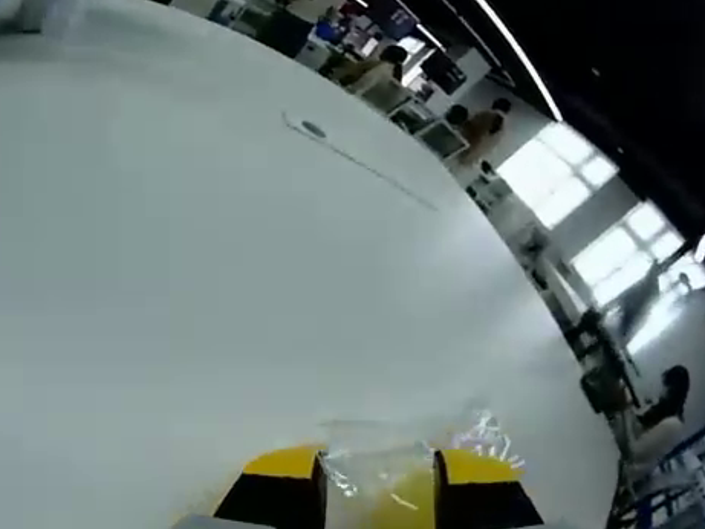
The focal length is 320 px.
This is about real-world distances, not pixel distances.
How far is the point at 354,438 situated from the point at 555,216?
17.147 ft

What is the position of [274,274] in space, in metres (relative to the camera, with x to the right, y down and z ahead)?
(-0.045, 0.005, 0.183)

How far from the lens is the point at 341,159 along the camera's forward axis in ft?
1.294

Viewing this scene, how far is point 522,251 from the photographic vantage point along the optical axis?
4213 mm

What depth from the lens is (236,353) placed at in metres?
0.132

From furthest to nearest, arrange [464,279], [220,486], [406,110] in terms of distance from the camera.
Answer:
[406,110] > [464,279] > [220,486]

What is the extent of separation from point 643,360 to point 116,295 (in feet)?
15.502

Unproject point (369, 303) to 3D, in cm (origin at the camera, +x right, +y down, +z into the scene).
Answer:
(1.2, 2.7, 22.3)

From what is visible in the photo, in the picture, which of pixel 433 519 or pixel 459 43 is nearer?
pixel 433 519

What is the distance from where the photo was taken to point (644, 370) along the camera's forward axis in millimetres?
2663

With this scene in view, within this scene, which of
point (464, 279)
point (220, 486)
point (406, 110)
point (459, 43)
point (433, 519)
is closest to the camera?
point (220, 486)

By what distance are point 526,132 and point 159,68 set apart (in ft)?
19.725

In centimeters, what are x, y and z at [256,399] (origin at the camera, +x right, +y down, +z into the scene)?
(-4.1, 5.5, 12.3)

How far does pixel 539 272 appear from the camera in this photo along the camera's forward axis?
6.781ft

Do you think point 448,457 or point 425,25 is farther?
point 425,25

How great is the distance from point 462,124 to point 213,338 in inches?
141.75

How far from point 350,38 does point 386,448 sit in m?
3.469

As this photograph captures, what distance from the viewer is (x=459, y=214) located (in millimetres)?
660

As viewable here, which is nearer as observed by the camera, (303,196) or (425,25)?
(303,196)

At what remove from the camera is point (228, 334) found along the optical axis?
0.137 metres

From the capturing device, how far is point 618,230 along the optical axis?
350.4 centimetres

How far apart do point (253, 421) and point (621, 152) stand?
532.6 centimetres

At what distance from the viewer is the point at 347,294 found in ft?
0.706
